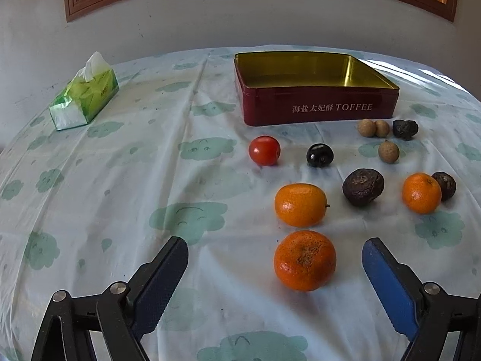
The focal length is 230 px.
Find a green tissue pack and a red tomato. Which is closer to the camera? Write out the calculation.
Green tissue pack: pixel (93, 86), depth: about 30.5 cm
Red tomato: pixel (264, 150), depth: about 22.4 cm
Compare the depths: 22.4 < 30.5
Closer: red tomato
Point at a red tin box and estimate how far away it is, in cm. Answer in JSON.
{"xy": [369, 93], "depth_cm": 29.3}
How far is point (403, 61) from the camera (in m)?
0.631
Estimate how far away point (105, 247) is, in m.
0.156
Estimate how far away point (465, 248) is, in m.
0.165
